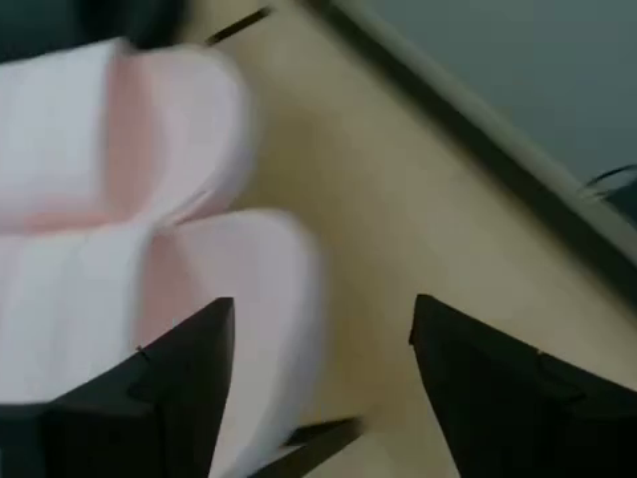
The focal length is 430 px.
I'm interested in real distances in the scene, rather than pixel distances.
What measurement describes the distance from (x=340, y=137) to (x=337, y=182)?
0.040m

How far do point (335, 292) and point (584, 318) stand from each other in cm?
14.8

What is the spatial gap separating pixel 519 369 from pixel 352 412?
22.9 centimetres

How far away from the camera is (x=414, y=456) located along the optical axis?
260mm

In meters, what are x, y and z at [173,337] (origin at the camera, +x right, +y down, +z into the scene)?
(-0.027, 0.018, 0.078)

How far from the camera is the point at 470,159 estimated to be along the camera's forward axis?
302 millimetres

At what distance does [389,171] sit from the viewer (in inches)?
12.71

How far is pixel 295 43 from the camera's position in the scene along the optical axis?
1.324ft

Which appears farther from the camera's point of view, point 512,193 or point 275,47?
point 275,47

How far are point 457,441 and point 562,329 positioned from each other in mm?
199

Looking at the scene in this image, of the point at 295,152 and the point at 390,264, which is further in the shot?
the point at 295,152

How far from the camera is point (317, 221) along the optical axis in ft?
1.095

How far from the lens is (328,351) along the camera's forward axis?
0.298 m

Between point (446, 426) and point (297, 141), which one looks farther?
point (297, 141)

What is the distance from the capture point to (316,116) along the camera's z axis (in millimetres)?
366

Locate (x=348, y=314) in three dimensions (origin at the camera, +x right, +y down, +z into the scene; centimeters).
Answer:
(2.0, 5.2, 30.1)

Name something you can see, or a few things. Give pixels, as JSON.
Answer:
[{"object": "pink slides", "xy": [81, 266]}]

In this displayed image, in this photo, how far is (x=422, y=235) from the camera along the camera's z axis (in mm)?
299
